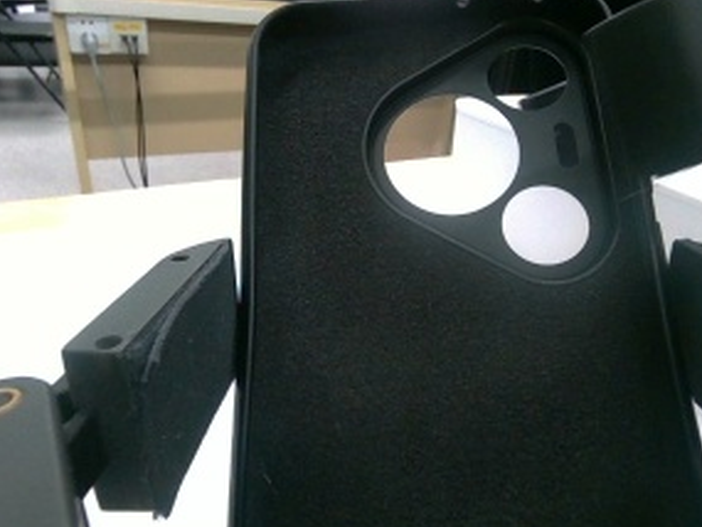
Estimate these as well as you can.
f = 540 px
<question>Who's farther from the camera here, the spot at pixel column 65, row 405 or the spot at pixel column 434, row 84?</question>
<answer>the spot at pixel column 434, row 84</answer>
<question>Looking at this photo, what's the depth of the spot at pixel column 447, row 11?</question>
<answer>about 10.8 cm</answer>
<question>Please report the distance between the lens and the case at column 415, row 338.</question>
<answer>about 9.6 cm</answer>
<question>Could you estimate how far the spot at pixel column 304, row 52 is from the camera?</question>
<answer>about 11.1 cm</answer>
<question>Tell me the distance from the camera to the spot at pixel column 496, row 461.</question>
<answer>about 8.9 cm</answer>
